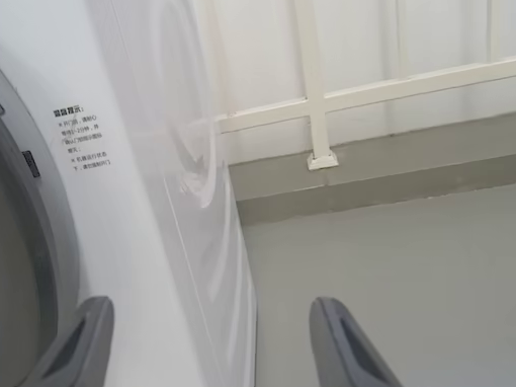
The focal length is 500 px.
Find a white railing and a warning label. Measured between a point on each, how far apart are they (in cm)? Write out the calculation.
White railing: at (315, 101), depth ≈ 102.7 cm
Warning label: at (77, 124), depth ≈ 32.4 cm
Difference in the image plane ≈ 37.6 cm
Depth difference = 102.7 − 32.4 = 70.3 cm
Distance = √(difference in the image plane² + depth difference²) = √(37.6² + 70.3²) = 79.7 cm
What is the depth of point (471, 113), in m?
1.096
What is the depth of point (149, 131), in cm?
37.1
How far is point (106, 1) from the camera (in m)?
0.317
